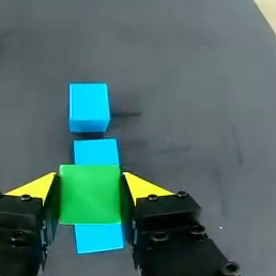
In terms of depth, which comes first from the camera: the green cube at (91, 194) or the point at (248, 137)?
green cube at (91, 194)

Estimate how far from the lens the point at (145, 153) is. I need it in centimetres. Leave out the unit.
18.8

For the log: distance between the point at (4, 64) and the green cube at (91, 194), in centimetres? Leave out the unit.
15.8

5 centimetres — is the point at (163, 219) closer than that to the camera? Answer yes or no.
No

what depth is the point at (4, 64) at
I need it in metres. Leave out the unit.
0.183

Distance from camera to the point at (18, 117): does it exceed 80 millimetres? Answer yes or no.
Yes

